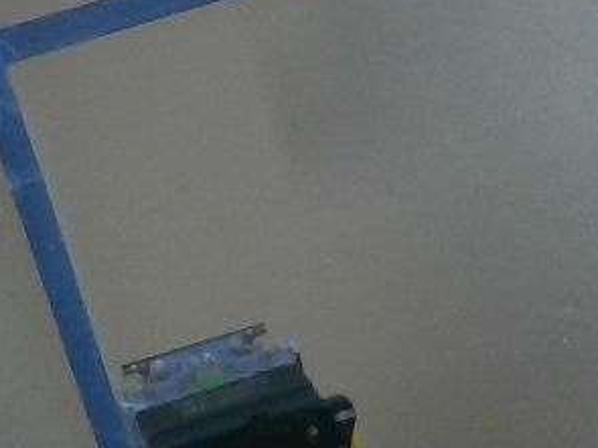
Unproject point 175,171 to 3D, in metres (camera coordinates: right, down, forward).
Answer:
(-0.038, -0.016, 0.284)

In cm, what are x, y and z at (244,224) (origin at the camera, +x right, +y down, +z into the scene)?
(-1.7, 0.0, 29.7)

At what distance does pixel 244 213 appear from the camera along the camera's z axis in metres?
0.295

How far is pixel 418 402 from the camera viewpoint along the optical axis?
339mm

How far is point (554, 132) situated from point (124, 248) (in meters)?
0.147

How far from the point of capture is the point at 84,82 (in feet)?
0.875

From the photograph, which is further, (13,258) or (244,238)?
(244,238)

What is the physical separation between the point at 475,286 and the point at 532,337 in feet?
0.106

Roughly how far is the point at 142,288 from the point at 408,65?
0.108 m

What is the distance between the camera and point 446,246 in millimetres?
322

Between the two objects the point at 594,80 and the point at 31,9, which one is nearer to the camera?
the point at 31,9

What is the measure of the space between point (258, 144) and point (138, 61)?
0.149ft

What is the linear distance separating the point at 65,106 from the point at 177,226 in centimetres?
5.1

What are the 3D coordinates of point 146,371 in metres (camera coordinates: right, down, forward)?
(-0.031, 0.030, 0.195)

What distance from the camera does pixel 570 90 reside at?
316 millimetres

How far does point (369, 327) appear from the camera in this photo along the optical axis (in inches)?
12.72

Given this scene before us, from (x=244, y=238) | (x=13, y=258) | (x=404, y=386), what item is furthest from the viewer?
(x=404, y=386)

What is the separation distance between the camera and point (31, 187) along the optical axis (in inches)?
10.72

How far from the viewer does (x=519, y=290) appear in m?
0.337

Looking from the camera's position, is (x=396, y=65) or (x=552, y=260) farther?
(x=552, y=260)

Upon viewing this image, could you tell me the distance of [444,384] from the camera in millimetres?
340

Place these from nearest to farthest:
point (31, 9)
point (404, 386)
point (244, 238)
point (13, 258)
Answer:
1. point (31, 9)
2. point (13, 258)
3. point (244, 238)
4. point (404, 386)

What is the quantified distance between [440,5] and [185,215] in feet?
0.336
